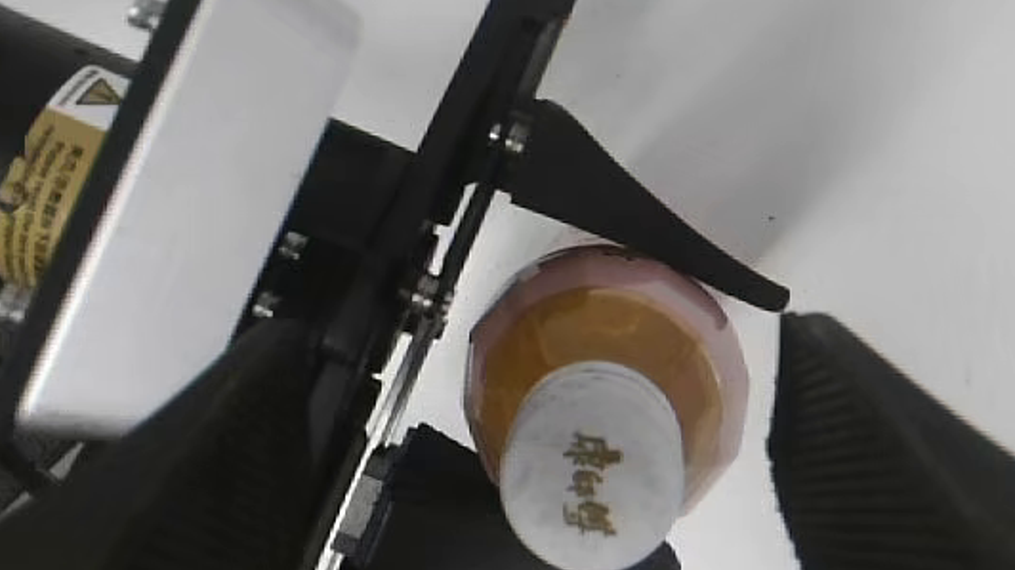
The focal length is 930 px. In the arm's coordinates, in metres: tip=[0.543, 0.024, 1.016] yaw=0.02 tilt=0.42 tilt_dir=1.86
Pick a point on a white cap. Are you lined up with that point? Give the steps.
White cap: at (592, 460)
Where the gripper would land: (576, 310)
Gap right in the image ≈ 0.005 m
Gap up in the image ≈ -0.017 m
Image right, in the arm's axes = (cos(yaw), sin(yaw)) = (cos(0.02), sin(0.02)) = (1.000, 0.020)
Image up, in the arm's axes = (-sin(yaw), cos(yaw)) = (-0.020, 1.000)
Move = gap right * image right + gap up * image up = 0.005 * (1.000, 0.020) + (-0.017) * (-0.020, 1.000) = (0.005, -0.017) m
Goal = tip + move = (0.543, 0.024) + (0.005, -0.017) = (0.548, 0.007) m
Length of the move = sqrt(0.005^2 + (-0.017)^2) = 0.018 m
Lined up (within 0.02 m)? 0.018 < 0.02, so yes
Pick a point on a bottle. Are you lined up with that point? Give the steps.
Bottle: at (605, 399)
Where the gripper would land: (576, 310)
Gap right in the image ≈ 0.007 m
Gap up in the image ≈ -0.008 m
Image right, in the arm's axes = (cos(yaw), sin(yaw)) = (cos(0.02), sin(0.02)) = (1.000, 0.020)
Image up, in the arm's axes = (-sin(yaw), cos(yaw)) = (-0.020, 1.000)
Move = gap right * image right + gap up * image up = 0.007 * (1.000, 0.020) + (-0.008) * (-0.020, 1.000) = (0.007, -0.008) m
Goal = tip + move = (0.543, 0.024) + (0.007, -0.008) = (0.550, 0.016) m
Length of the move = sqrt(0.007^2 + (-0.008)^2) = 0.011 m
Lined up (within 0.02 m)? 0.011 < 0.02, so yes
